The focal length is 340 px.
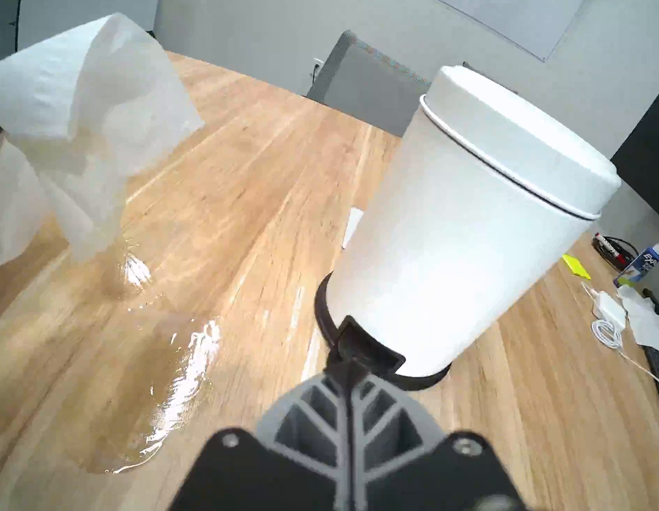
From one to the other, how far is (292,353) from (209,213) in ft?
0.723

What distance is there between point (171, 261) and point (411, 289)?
0.253m

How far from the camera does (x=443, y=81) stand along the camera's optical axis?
8.93 inches

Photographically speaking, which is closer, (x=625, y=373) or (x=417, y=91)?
(x=625, y=373)

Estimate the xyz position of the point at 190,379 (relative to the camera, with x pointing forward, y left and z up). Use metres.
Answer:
(0.274, 0.118, -0.103)

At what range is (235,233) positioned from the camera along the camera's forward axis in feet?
1.401

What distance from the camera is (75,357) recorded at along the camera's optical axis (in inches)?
9.89

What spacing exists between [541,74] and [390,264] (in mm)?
2749

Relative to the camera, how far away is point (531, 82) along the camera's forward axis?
2.252 meters

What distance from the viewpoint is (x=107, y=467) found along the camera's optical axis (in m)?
0.204

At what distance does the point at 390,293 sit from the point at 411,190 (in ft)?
0.285

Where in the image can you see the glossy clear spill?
(176,376)

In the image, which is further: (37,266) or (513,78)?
(513,78)

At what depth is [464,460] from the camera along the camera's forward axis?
0.062 metres

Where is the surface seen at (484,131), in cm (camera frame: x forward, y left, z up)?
(20.1, -9.4, 7.7)

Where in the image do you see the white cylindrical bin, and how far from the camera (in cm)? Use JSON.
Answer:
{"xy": [474, 231], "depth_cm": 22.6}

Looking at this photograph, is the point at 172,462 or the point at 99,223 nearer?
the point at 99,223

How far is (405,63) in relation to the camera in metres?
2.369

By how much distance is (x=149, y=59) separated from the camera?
0.460 feet
